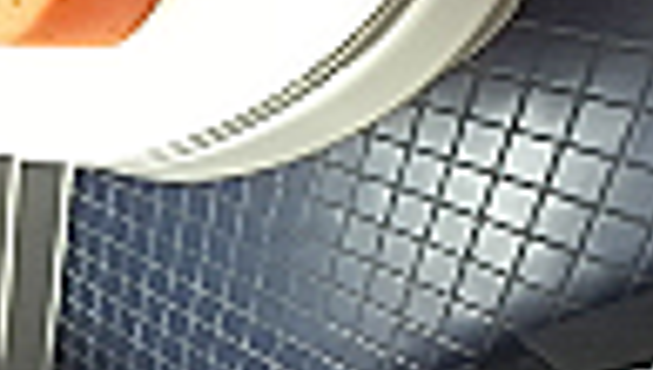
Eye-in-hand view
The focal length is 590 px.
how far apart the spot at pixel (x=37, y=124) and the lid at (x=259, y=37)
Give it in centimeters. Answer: About 16.1 centimeters
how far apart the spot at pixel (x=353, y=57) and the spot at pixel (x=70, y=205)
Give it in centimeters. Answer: About 92.0 centimeters
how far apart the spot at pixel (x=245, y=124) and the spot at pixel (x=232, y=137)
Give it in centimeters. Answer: About 1.7 centimeters
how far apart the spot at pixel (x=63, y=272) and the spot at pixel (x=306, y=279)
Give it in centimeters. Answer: About 54.6 centimeters
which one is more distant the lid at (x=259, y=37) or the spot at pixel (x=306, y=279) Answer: The spot at pixel (x=306, y=279)
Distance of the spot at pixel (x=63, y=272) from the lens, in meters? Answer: About 1.077 meters
